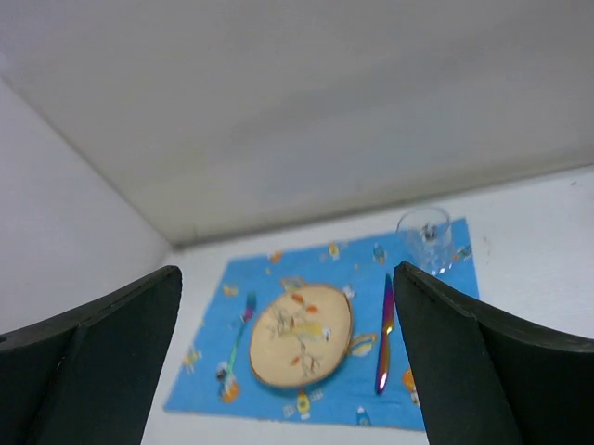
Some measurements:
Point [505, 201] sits 27 inches from the camera.
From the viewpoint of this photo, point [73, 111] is 33 inches away.
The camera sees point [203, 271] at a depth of 39 inches.
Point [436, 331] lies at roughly 4 inches from the camera.
